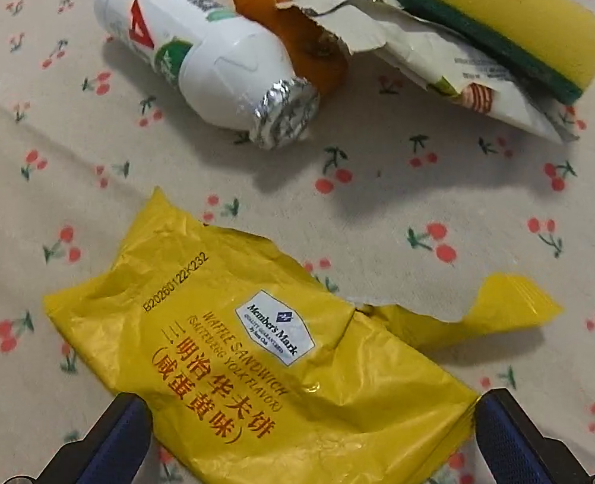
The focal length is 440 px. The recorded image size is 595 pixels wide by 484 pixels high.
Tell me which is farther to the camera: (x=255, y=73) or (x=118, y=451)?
(x=255, y=73)

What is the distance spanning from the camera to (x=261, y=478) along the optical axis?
10.7 cm

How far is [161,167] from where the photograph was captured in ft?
0.498

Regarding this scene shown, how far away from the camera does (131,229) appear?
0.462 feet

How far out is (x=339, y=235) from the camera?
142 millimetres

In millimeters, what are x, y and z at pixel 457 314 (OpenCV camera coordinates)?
(50, 23, 132)

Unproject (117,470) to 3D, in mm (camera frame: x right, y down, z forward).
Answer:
(-36, 44, 73)

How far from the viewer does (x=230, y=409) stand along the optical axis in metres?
0.112

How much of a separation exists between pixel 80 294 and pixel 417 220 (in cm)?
11.3

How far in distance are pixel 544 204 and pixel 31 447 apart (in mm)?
201

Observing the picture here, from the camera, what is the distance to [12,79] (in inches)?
6.88

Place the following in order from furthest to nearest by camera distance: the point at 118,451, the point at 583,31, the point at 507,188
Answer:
the point at 507,188 → the point at 583,31 → the point at 118,451

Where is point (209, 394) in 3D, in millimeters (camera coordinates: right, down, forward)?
(-24, 41, 113)

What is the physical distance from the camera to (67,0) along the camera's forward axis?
19.6cm

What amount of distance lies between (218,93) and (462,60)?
0.078 metres

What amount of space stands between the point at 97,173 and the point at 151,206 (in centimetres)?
3.0

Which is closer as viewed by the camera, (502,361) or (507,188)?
(502,361)

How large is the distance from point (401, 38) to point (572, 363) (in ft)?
0.396

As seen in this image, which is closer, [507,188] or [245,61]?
[245,61]

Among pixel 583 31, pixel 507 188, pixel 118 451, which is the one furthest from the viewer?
pixel 507 188

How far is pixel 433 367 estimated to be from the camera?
0.113 meters

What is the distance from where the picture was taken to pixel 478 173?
5.90 inches

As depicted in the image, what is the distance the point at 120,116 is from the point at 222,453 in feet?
0.424
